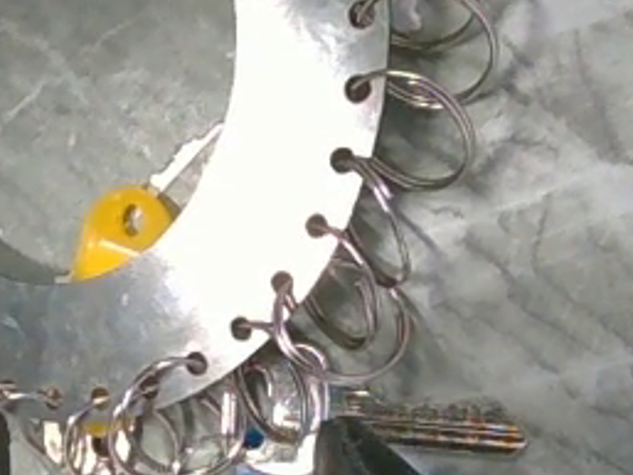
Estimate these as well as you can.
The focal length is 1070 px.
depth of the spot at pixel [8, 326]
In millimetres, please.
206
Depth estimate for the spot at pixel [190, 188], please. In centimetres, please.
19.8
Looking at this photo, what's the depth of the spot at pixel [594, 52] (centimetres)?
16.8
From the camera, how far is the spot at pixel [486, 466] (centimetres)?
18.0
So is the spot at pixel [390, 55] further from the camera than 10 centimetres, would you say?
yes
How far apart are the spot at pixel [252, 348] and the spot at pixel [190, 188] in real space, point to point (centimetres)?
3.4
